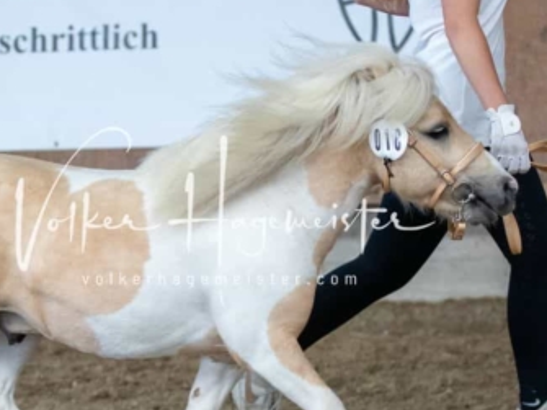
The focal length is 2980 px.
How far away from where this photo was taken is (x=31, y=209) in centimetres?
762

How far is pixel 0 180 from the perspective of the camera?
25.4 ft

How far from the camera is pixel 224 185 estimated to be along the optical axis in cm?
739

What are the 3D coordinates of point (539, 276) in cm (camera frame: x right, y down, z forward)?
(73, 20, 822)

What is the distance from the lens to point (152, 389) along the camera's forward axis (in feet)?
35.8

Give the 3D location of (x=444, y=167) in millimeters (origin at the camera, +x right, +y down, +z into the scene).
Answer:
(419, -92, 7300)

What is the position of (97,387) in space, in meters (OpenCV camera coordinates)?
(-0.65, 0.68, 11.02)

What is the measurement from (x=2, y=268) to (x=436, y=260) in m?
5.91

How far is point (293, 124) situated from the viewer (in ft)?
24.1

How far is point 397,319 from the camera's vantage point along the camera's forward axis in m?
12.9

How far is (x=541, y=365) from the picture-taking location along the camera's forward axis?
27.2ft

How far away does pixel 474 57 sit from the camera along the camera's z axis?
24.6 feet

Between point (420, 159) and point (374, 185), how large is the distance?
0.33m

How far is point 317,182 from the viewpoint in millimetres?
7471

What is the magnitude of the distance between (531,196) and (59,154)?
5.27 m

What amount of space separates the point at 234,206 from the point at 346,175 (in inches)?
11.6

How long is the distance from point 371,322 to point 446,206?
5.54m

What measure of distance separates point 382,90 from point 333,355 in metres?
4.66
